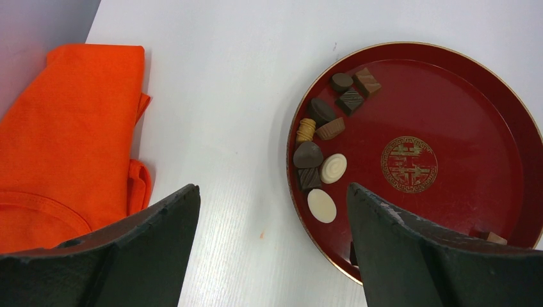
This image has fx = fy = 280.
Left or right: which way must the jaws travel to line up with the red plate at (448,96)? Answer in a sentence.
To bring the tool in line with the red plate at (448,96), nudge it right.
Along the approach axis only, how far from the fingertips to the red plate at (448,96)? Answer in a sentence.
The gripper's remaining advance to be level with the red plate at (448,96) is 7.9 inches.
